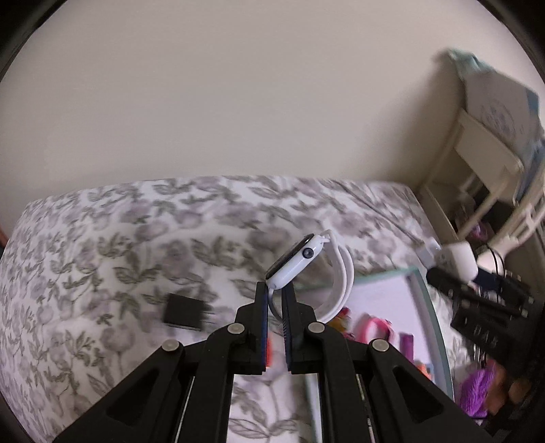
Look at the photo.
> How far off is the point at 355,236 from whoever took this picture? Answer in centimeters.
35.9 cm
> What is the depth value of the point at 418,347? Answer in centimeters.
23.3 cm
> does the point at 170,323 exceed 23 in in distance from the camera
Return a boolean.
false
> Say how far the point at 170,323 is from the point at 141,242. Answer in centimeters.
15.7 cm
